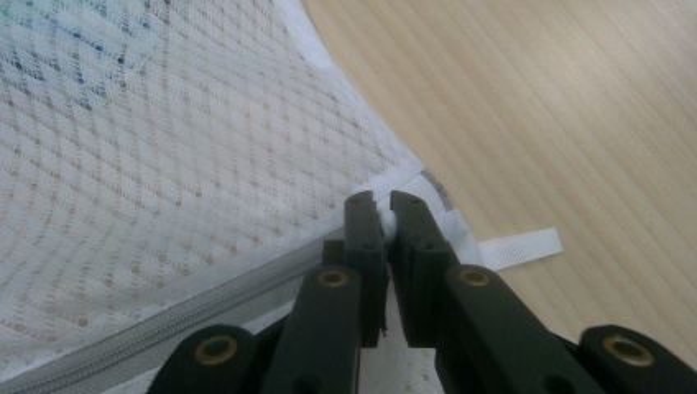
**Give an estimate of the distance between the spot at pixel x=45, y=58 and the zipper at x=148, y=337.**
10.8 cm

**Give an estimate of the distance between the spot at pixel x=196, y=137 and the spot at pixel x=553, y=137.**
14.6 cm

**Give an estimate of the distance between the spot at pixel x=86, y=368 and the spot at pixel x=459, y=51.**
17.5 cm

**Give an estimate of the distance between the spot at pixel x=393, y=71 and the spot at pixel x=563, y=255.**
10.2 cm

